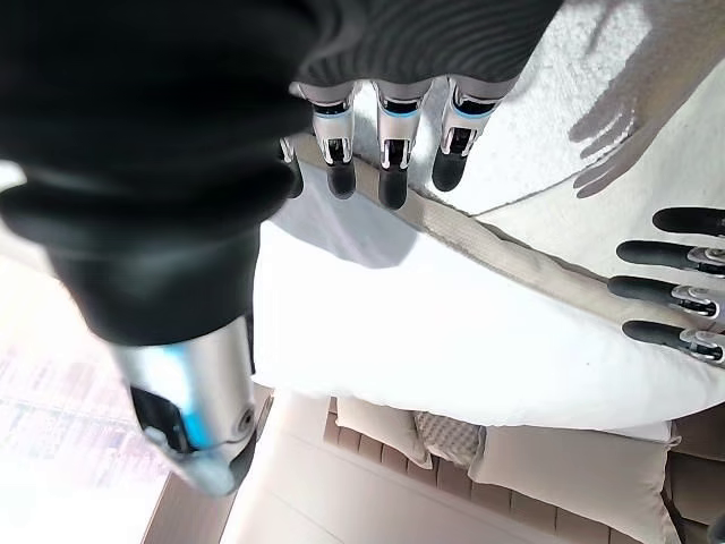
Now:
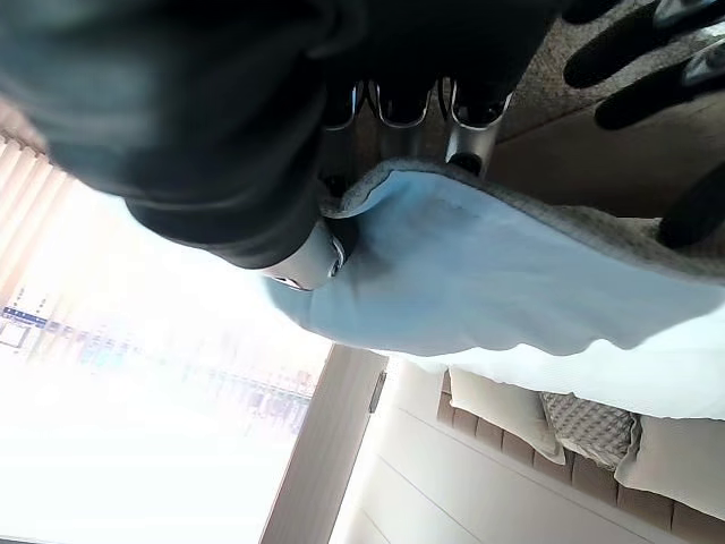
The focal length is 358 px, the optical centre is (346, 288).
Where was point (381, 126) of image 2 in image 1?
moved
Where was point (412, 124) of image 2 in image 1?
moved
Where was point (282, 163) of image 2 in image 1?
on the gripper
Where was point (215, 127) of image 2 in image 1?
on the gripper
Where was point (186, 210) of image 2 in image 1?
on the gripper
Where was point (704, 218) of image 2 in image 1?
moved
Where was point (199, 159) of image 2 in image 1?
on the gripper
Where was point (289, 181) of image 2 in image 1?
on the gripper
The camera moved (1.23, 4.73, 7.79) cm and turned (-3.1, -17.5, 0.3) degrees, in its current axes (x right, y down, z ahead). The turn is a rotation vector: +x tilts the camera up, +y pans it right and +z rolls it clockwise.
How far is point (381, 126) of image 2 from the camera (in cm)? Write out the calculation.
Match in image 1: it moved, so can't triangulate
Depth by eye ≈ 11.4 cm
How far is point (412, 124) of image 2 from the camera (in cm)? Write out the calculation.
Match in image 1: it moved, so can't triangulate
Depth by eye ≈ 11.1 cm
